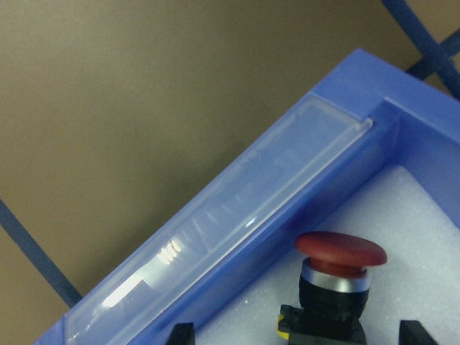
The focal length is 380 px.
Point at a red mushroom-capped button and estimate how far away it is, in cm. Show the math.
Pixel: (339, 255)
Edges: (295, 245), (381, 264)
Size in pixels = sqrt((381 - 295)^2 + (264 - 245)^2) = 88 px
Real size: about 3.6 cm
Distance from the camera = focal length * real size / size in pixels = 380 * 3.6 / 88 = 15.5 cm
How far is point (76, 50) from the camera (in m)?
0.207
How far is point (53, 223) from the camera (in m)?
0.220
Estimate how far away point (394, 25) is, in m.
0.202
